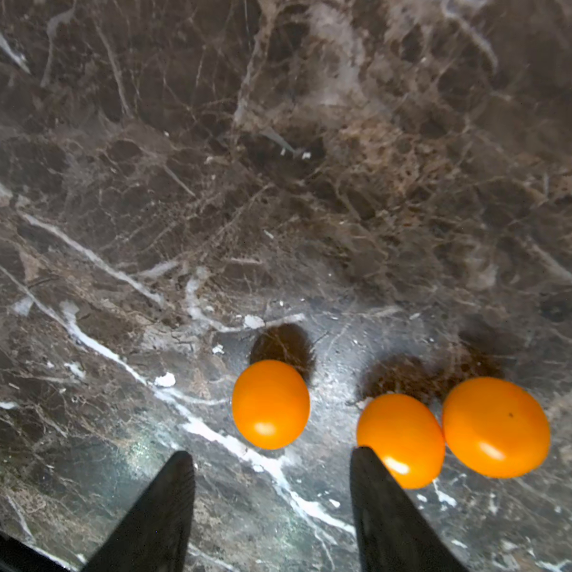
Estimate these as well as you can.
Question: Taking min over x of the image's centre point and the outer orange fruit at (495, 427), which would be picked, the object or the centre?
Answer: The centre

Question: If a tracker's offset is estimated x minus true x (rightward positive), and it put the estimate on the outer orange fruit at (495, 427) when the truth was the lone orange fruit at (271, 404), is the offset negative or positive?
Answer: Positive

